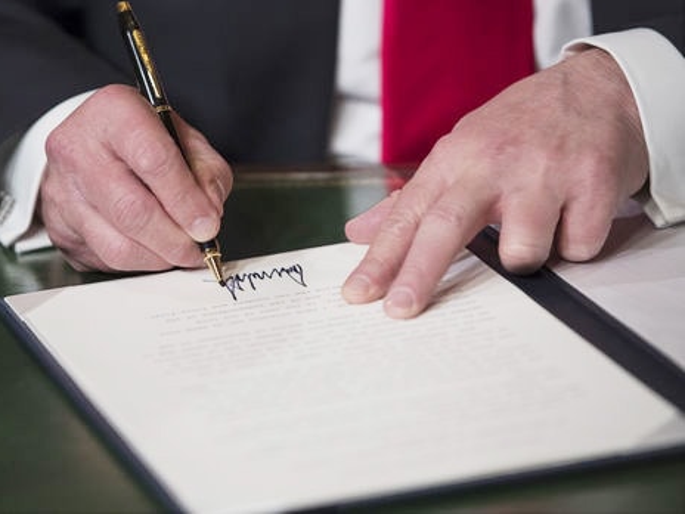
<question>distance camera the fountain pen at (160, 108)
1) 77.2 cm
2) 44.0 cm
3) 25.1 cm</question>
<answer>1)</answer>
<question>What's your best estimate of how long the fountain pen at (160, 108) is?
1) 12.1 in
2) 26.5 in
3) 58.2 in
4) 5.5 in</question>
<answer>4)</answer>
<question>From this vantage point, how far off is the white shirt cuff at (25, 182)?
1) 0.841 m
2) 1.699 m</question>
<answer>1)</answer>
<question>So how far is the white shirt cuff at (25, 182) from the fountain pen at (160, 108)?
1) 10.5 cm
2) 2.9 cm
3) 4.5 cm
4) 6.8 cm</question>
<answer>1)</answer>
